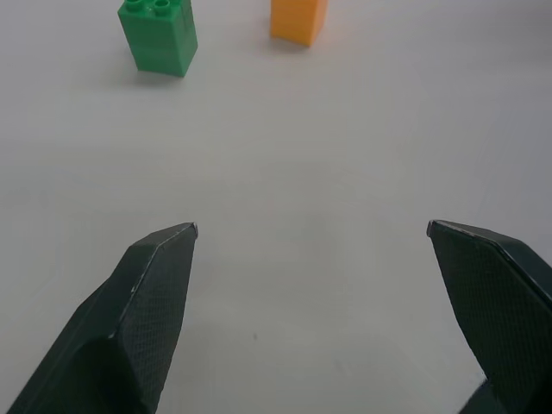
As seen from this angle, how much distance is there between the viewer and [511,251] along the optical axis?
0.227 feet

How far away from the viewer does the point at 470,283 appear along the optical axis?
0.260 ft

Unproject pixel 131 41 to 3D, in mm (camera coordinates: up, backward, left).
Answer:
(96, -194, 83)

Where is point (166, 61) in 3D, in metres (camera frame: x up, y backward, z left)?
(0.087, -0.200, 0.065)

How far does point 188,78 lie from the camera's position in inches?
8.06

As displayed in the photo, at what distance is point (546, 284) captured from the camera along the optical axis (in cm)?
6.1

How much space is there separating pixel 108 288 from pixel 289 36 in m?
0.20

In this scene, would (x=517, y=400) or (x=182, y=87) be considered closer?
(x=517, y=400)

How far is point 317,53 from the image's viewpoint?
0.21 m

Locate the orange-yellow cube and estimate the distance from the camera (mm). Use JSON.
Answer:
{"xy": [297, 20], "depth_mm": 209}

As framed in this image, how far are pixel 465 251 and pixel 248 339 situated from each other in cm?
7.6

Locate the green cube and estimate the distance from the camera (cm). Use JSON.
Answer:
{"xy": [158, 34], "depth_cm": 18.6}

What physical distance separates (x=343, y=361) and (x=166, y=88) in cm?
17.5

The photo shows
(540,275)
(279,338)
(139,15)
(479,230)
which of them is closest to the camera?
(540,275)

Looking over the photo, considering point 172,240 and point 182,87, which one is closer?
point 172,240

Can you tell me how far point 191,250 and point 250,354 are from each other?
4.7 centimetres

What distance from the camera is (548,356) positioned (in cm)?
5.7

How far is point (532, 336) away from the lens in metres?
0.06

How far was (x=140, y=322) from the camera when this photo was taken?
0.06m
